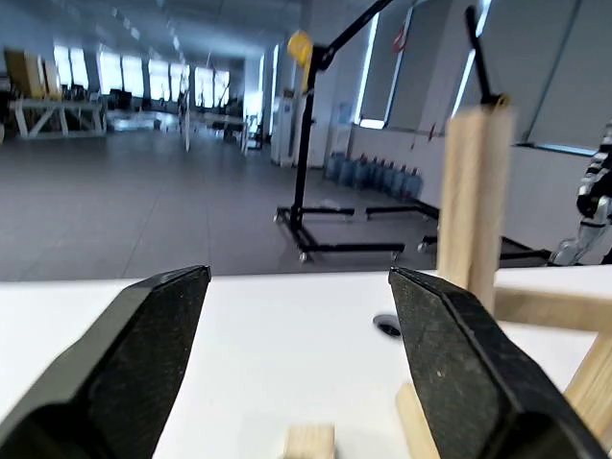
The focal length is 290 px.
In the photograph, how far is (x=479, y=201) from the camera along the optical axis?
0.546ft

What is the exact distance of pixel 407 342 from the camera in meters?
0.08

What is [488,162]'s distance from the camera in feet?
0.53

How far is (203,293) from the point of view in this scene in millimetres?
96

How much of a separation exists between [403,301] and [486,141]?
0.12 metres

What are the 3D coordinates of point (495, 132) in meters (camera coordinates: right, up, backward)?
(0.101, 0.051, -0.160)

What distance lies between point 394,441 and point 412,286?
208 millimetres

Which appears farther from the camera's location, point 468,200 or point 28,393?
point 468,200

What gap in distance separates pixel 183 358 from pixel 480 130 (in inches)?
6.91

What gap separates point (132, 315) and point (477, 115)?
0.597 ft

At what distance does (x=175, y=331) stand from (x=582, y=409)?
286 mm

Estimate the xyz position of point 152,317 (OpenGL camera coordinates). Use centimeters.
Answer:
(-3.5, -2.0, -6.6)

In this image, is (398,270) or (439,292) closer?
(439,292)

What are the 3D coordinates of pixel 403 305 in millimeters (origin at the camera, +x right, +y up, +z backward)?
(30, -23, -87)

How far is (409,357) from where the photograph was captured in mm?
81

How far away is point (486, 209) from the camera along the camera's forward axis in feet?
0.55

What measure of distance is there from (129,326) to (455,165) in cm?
17.8

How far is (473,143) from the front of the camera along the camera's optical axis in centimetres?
16.4

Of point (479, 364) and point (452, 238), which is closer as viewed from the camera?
point (479, 364)

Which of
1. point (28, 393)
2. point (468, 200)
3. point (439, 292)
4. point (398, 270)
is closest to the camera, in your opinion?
point (28, 393)

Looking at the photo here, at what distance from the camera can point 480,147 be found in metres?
0.16

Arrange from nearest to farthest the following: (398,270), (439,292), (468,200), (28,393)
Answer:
(28,393)
(439,292)
(398,270)
(468,200)

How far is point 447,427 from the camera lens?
0.06m
